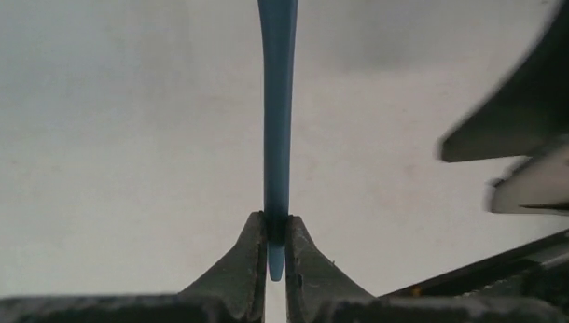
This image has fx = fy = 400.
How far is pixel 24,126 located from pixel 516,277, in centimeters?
Approximately 46.0 centimeters

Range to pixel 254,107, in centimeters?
Approximately 26.0 centimeters

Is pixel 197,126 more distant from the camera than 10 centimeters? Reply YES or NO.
YES

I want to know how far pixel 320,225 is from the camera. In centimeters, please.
Approximately 29.7 centimeters

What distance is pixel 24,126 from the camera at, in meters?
Approximately 0.201 meters

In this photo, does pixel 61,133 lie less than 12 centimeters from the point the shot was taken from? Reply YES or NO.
NO

